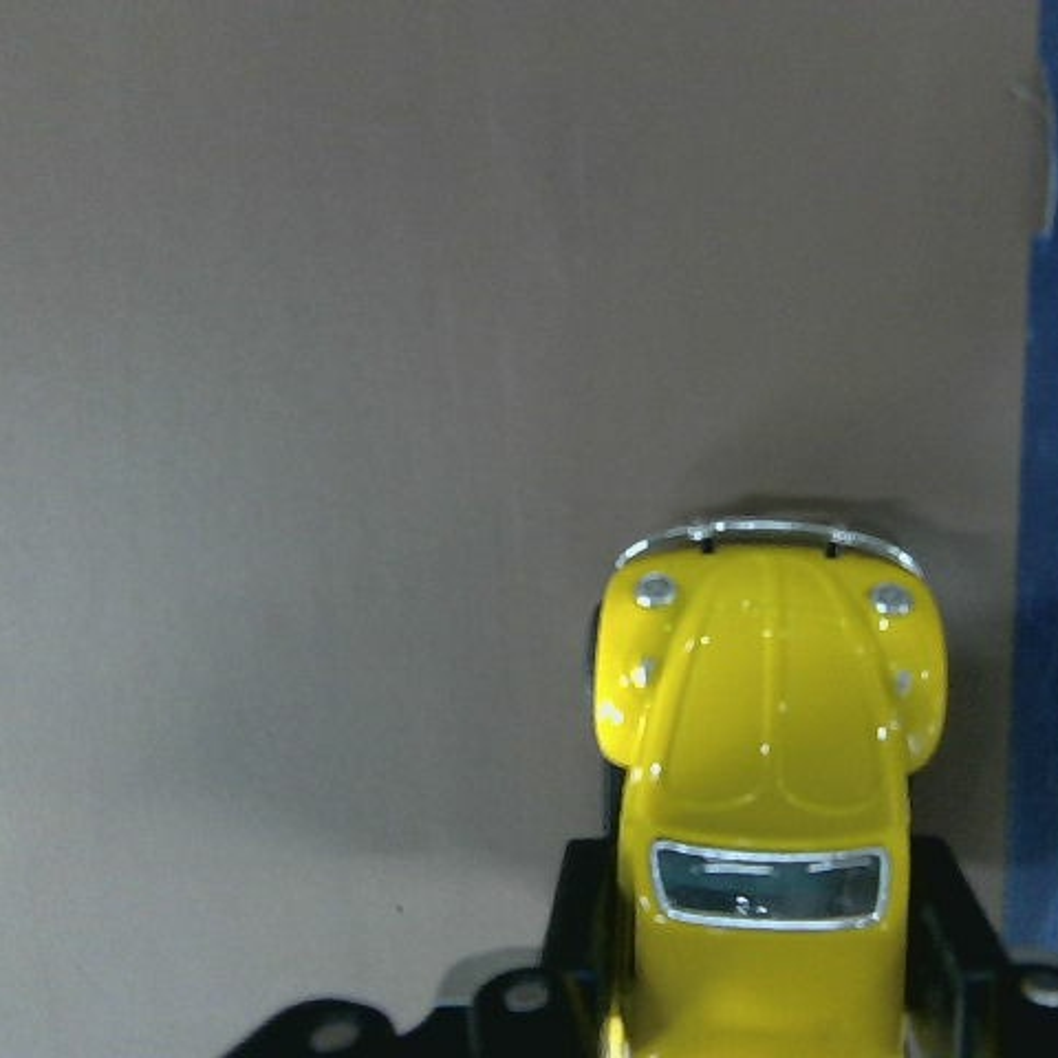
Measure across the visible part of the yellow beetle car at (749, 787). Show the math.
Real size ≈ 3.6 cm
Opposite edges: (622, 787), (907, 787)
Apparent size = 907 − 622 = 285 px
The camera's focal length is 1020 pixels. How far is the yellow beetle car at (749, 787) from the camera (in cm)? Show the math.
Depth = focal length × real size ÷ apparent size = 1020 × 3.6 ÷ 285 = 12.9 cm
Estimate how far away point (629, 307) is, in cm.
14.8
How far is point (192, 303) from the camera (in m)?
0.15
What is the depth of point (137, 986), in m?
0.17
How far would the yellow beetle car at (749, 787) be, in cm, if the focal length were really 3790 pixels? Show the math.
Depth = focal length × real size ÷ apparent size = 3790 × 3.6 ÷ 285 = 47.9 cm
